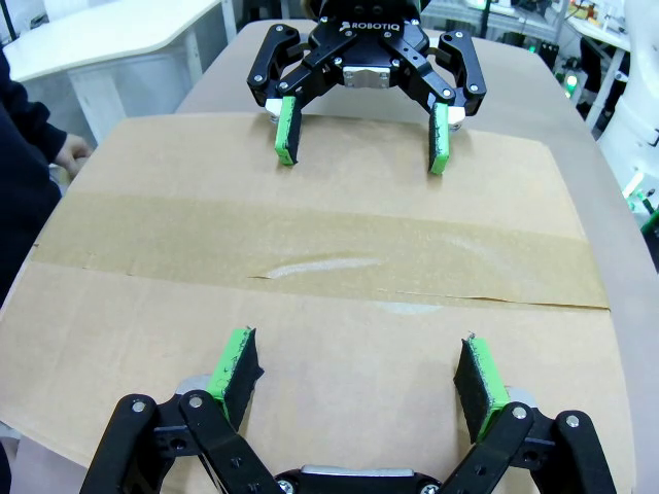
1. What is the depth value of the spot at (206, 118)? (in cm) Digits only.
24.9
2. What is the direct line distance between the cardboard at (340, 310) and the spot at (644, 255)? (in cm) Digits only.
37.7
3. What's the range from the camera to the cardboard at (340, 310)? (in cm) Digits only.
15.5
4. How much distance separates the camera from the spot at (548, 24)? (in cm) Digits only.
109.3
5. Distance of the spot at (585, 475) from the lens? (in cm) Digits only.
6.2
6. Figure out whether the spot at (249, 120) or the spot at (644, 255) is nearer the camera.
spot at (249, 120)
